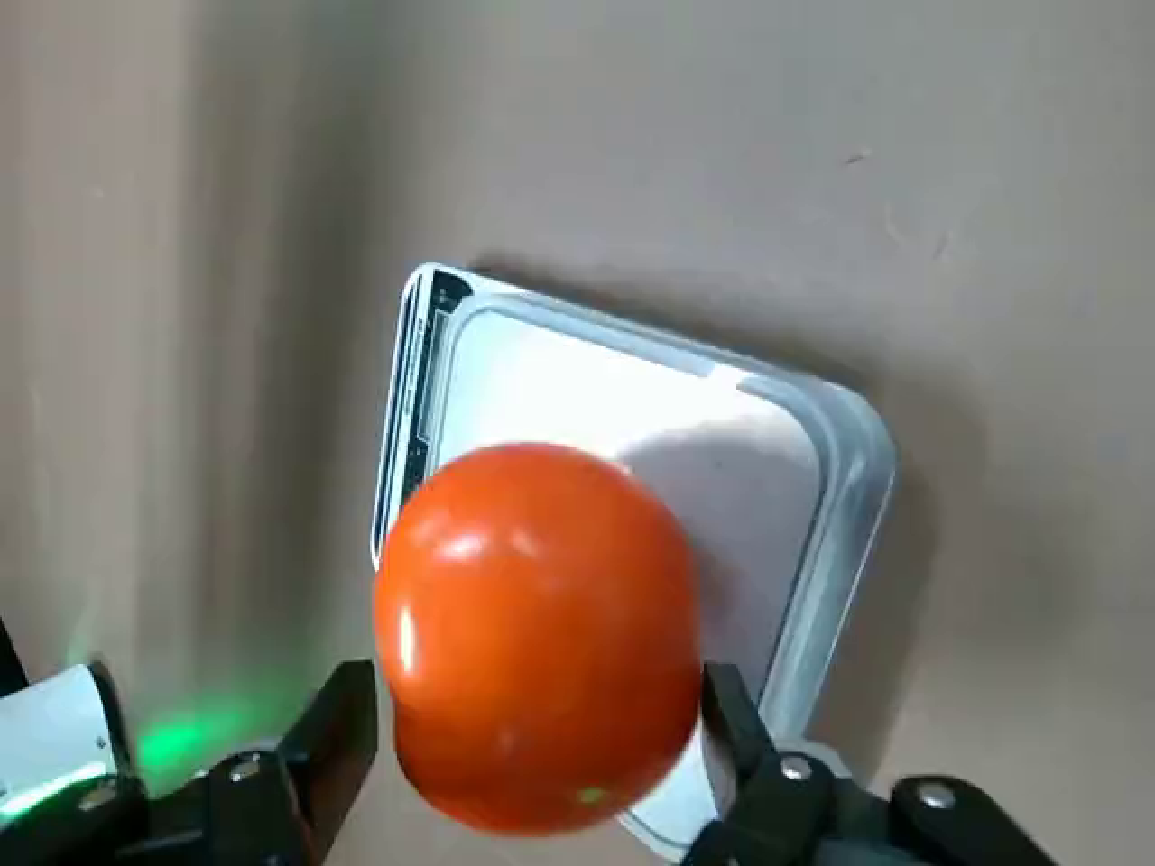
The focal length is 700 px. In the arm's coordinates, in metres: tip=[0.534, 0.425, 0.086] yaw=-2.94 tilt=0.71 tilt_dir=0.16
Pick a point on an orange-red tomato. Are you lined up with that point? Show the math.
Orange-red tomato: pixel (535, 612)
Where the gripper would land if it went straight down: (541, 680)
Error right in the image ≈ 0.019 m
Error up in the image ≈ 0.026 m
Image right, in the arm's axes = (cos(yaw), sin(yaw)) = (cos(-2.94), sin(-2.94)) = (-0.980, -0.200)
Image up, in the arm's axes = (-sin(yaw), cos(yaw)) = (0.200, -0.980)
Move = error right * image right + error up * image up = 0.019 * (-0.980, -0.200) + 0.026 * (0.200, -0.980) = (-0.013, -0.029) m
New position = tip + move = (0.534, 0.425) + (-0.013, -0.029) = (0.521, 0.396) m
Length of the move = sqrt((-0.013)^2 + (-0.029)^2) = 0.032 m
Lined up (within 0.02 m)? 0.032 >= 0.02, so no
